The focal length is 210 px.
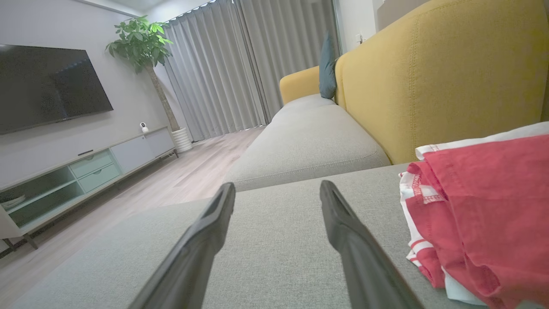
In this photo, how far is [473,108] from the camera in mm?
453

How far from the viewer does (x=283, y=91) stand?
2.86 m

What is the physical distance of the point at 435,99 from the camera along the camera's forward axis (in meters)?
0.47

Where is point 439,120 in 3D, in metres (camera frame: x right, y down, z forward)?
(0.382, -0.118, 0.480)

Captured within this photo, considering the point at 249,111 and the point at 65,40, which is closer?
the point at 65,40

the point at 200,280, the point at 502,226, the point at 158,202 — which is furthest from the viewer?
the point at 158,202

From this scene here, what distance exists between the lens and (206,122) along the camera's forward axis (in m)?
4.11

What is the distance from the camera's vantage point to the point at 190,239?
77 mm

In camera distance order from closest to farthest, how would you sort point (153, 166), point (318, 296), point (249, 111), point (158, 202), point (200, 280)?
point (200, 280), point (318, 296), point (158, 202), point (153, 166), point (249, 111)

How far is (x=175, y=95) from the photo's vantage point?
3979 millimetres

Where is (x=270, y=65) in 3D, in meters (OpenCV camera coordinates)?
(-0.067, -1.777, 3.535)

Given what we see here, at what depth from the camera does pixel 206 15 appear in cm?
337.6

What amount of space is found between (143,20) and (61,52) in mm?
1244

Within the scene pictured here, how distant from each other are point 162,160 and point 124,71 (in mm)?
1337

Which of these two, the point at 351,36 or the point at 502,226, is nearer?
the point at 502,226

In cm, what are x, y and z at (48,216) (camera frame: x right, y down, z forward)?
(-181.8, 36.0, 161.6)

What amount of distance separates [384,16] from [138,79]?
3.25 meters

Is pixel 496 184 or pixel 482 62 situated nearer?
pixel 496 184

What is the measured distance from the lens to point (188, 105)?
4.02 metres

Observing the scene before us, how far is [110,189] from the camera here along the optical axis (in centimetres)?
249.9

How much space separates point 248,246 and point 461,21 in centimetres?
59.6

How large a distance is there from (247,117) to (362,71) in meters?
3.26

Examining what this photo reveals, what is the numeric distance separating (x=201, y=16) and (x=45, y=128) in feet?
9.11
